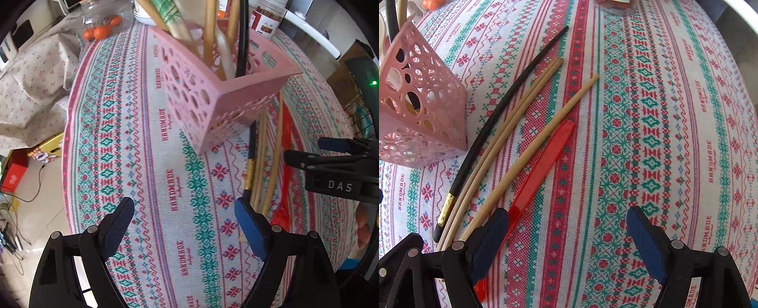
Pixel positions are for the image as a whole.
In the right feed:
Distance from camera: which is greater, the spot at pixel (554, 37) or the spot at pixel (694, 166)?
the spot at pixel (554, 37)
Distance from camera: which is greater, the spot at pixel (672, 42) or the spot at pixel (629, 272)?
the spot at pixel (672, 42)
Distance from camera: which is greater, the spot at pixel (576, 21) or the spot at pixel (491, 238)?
the spot at pixel (576, 21)
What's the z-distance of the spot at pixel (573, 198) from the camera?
roughly 139mm
